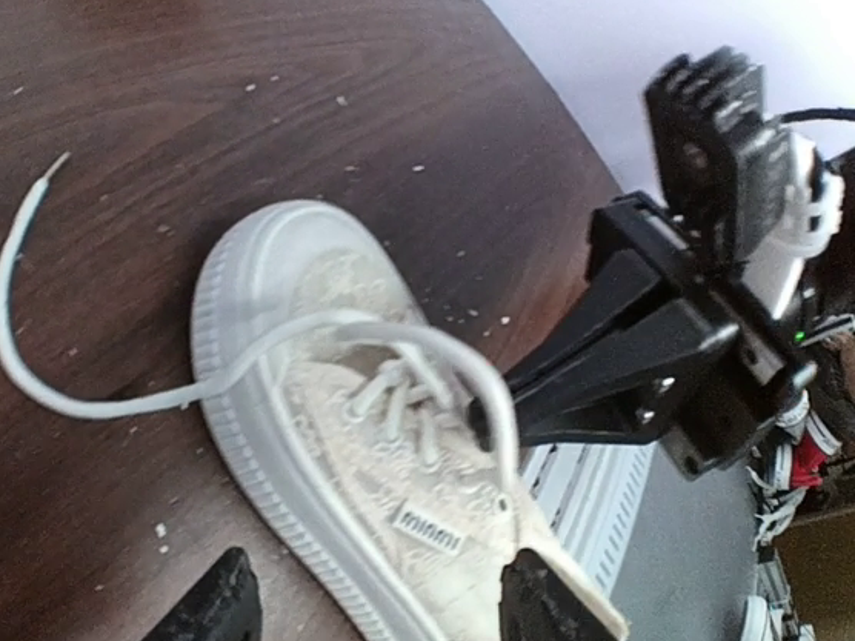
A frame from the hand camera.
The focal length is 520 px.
If the robot shifts sideways to the camera's right, does it go toward or away from the sole seen at 276,472?

away from

Suppose a camera move to centre the sole seen at 276,472 is too large. Which side of centre will the sole seen at 276,472 end up on, right or left?

right

